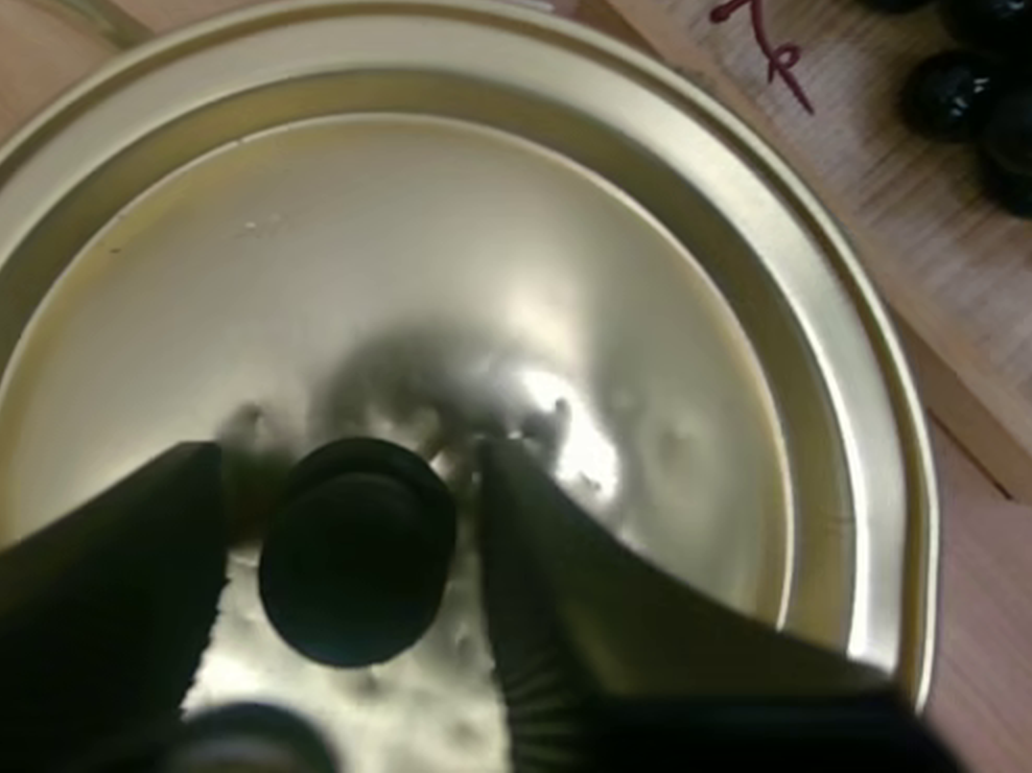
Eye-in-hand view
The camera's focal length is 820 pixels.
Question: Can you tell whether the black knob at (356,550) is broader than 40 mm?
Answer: no

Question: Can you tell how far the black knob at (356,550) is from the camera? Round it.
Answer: Roughly 10 cm.

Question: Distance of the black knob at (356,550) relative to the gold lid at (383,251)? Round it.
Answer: It's about 5 cm.

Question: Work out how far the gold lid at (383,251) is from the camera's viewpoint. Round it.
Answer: The gold lid at (383,251) sits about 14 cm away.

